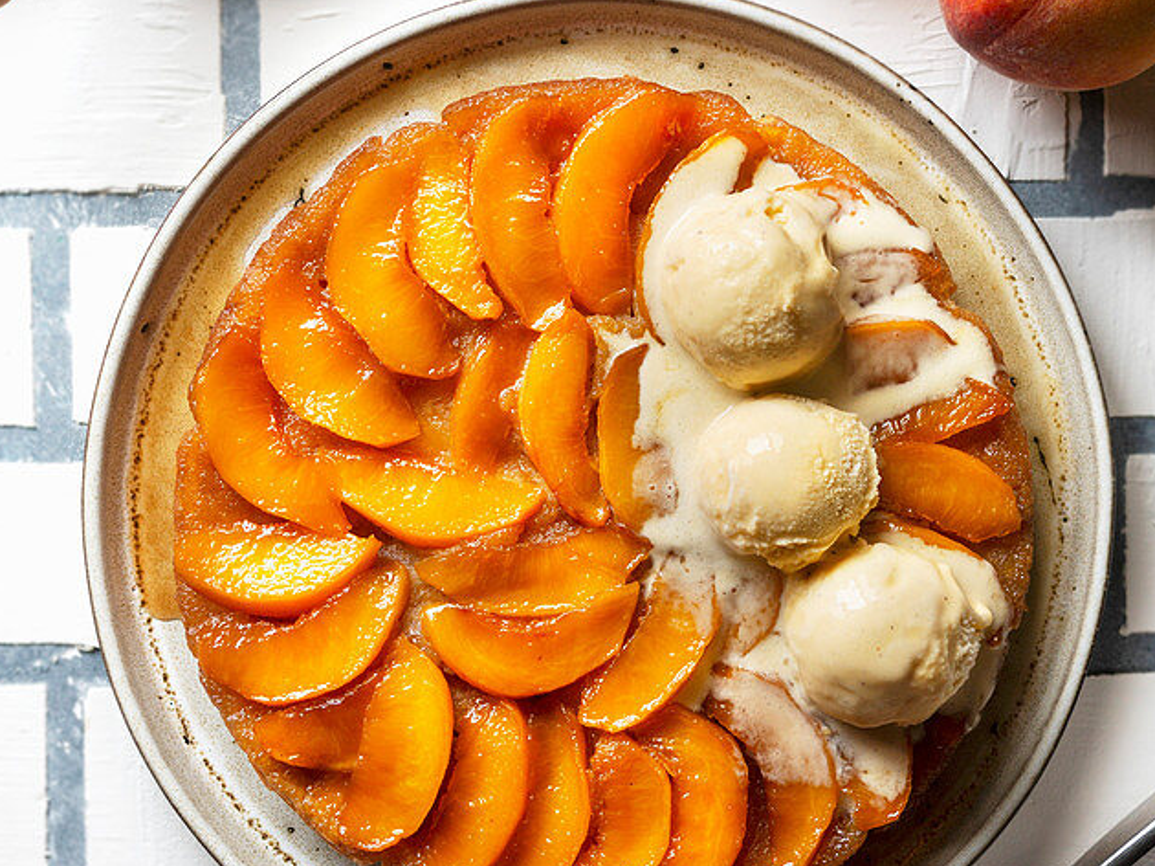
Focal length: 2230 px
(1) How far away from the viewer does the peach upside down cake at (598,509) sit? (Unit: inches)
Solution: Looks like 24.0 in.
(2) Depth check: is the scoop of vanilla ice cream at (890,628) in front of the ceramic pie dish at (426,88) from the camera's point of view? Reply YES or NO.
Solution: YES
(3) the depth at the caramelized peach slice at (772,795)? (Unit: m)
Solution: 0.614 m, roughly.
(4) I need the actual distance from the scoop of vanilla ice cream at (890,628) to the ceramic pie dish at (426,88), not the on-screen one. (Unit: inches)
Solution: Close to 8.5 in.
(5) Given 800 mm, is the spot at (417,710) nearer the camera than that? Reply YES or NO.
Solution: YES
